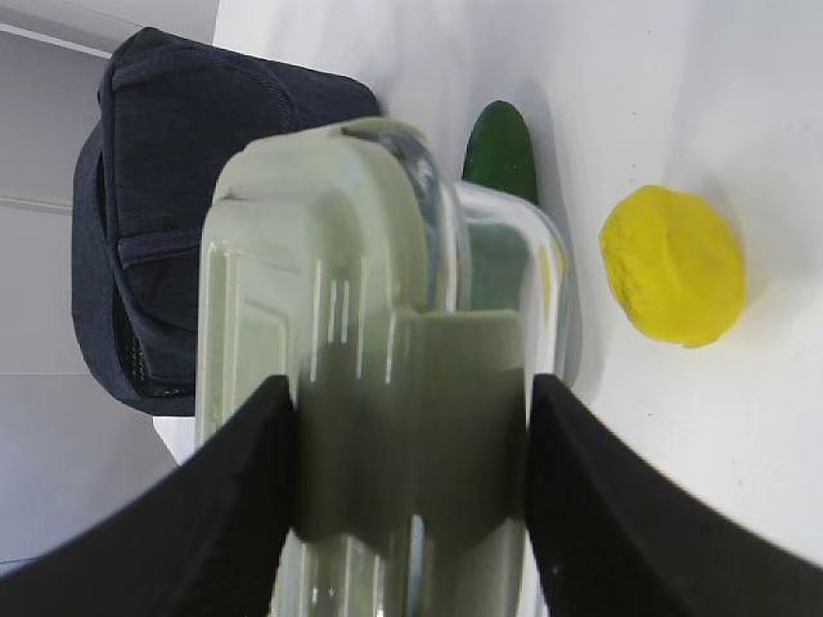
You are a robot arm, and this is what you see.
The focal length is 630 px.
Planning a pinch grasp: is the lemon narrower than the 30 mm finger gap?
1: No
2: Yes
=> 1: No
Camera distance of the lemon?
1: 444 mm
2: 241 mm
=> 2: 241 mm
